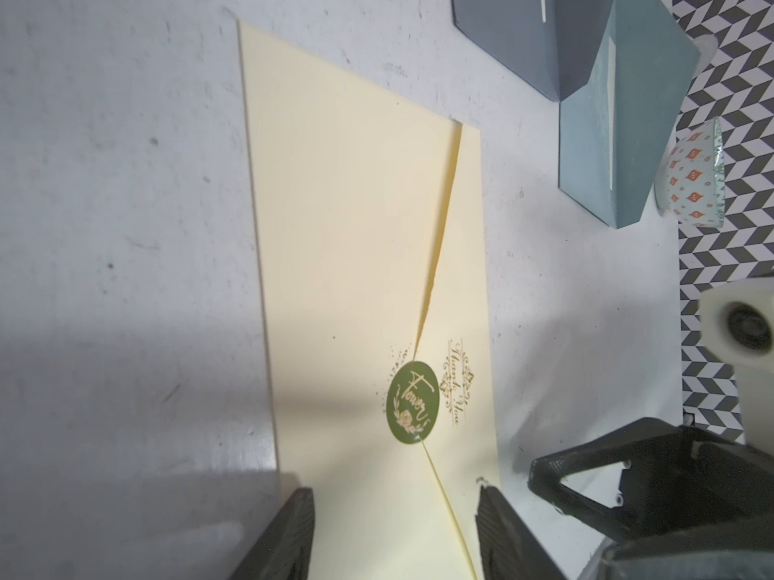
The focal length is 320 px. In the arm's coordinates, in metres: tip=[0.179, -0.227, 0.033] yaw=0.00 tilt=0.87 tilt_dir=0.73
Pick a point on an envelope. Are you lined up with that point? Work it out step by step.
Envelope: at (366, 170)
Spot straight below the gripper: (344, 475)
Gap right in the picture ≈ 0.008 m
Gap up in the picture ≈ 0.100 m
Picture right, in the arm's axes = (cos(yaw), sin(yaw)) = (cos(0.00), sin(0.00)) = (1.000, 0.000)
Picture up, in the arm's axes = (-sin(yaw), cos(yaw)) = (0.000, 1.000)
Move = gap right × picture right + gap up × picture up = 0.008 × (1.000, 0.000) + 0.100 × (0.000, 1.000) = (0.008, 0.100) m
Goal = tip + move = (0.179, -0.227) + (0.008, 0.100) = (0.187, -0.127) m
Distance to move = √(0.008² + 0.100²) = 0.100 m
Lined up (within 0.02 m)? 0.100 ≥ 0.02, so no
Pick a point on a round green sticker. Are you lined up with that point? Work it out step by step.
Round green sticker: at (414, 385)
Spot straight below the gripper: (344, 475)
Gap right in the picture ≈ 0.034 m
Gap up in the picture ≈ 0.025 m
Picture right, in the arm's axes = (cos(yaw), sin(yaw)) = (cos(0.00), sin(0.00)) = (1.000, 0.000)
Picture up, in the arm's axes = (-sin(yaw), cos(yaw)) = (0.000, 1.000)
Move = gap right × picture right + gap up × picture up = 0.034 × (1.000, 0.000) + 0.025 × (0.000, 1.000) = (0.034, 0.025) m
Goal = tip + move = (0.179, -0.227) + (0.034, 0.025) = (0.213, -0.202) m
Distance to move = √(0.034² + 0.025²) = 0.042 m
Lined up (within 0.02 m)? 0.042 ≥ 0.02, so no
